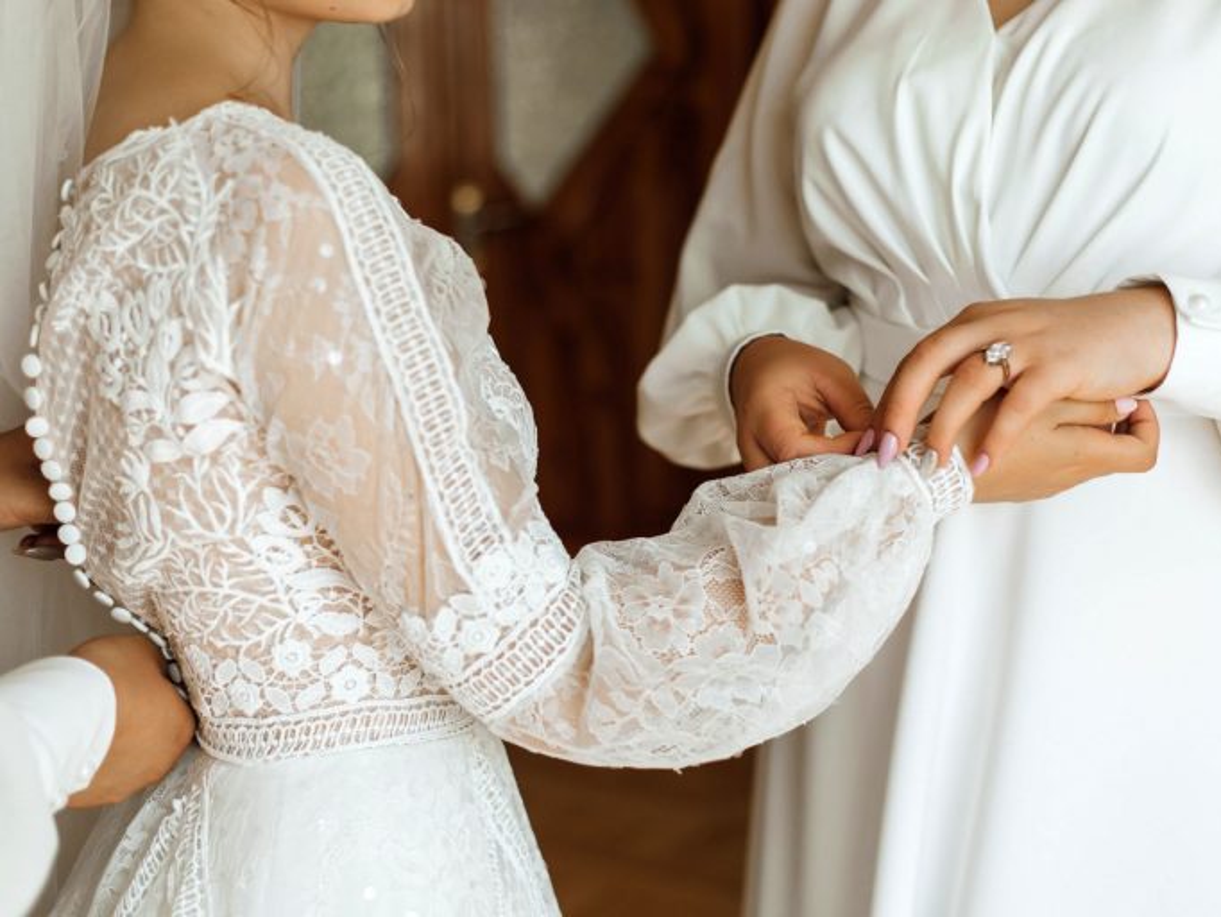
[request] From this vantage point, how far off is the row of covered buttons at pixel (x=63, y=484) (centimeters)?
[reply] 130.4 centimeters
